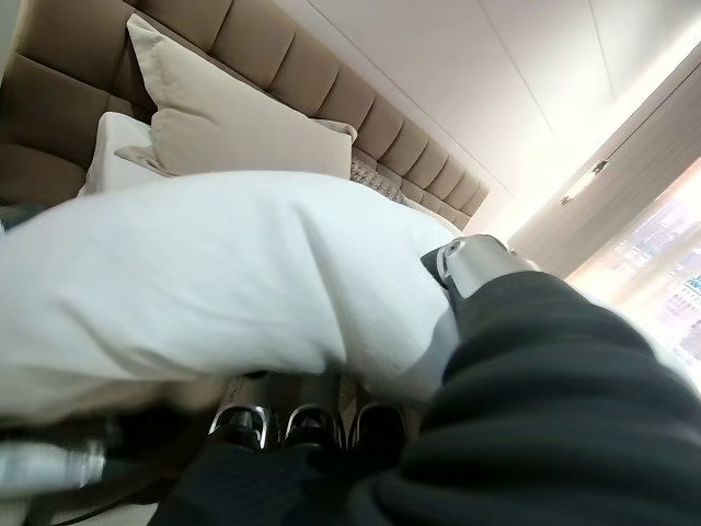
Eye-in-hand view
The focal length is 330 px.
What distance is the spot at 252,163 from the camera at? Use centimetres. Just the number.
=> 85.6
